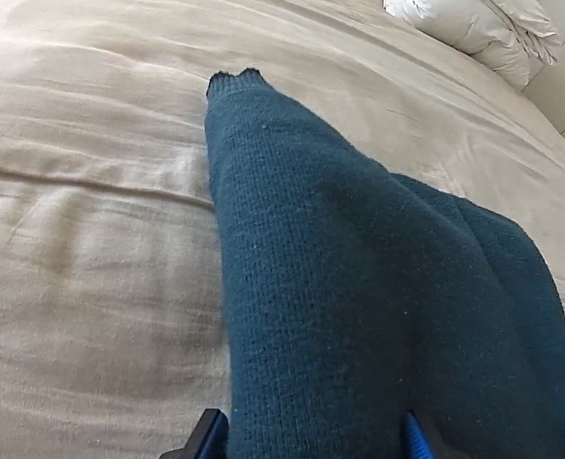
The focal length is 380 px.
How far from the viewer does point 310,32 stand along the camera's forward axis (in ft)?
1.665

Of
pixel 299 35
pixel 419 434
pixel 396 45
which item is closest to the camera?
pixel 419 434

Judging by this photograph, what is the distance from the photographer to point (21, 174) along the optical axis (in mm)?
156

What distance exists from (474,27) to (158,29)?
117.3 centimetres

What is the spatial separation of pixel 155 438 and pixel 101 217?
9.9 centimetres

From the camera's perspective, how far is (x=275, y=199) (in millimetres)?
134

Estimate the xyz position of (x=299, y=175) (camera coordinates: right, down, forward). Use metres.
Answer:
(0.006, -0.021, 0.144)

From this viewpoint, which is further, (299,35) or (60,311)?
(299,35)

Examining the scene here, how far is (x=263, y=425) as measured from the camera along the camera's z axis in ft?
0.277

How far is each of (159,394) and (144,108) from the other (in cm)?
17.8

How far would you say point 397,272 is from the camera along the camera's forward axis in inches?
5.31

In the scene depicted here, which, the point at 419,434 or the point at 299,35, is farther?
the point at 299,35

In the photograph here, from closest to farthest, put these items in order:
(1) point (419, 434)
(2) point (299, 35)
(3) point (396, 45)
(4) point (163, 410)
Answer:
(1) point (419, 434), (4) point (163, 410), (2) point (299, 35), (3) point (396, 45)

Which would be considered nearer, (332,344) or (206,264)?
(332,344)

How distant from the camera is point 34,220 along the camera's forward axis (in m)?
0.144

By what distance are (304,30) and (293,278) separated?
0.489m

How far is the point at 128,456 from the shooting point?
100mm

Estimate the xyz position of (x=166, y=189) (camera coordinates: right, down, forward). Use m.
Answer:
(-0.058, -0.022, 0.186)

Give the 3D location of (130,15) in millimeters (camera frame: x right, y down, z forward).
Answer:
(-160, -235, 339)

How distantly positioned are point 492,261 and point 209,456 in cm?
18.9

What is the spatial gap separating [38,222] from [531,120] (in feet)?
3.847

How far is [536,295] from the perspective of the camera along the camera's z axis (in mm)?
192

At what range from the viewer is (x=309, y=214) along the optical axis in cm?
13.1
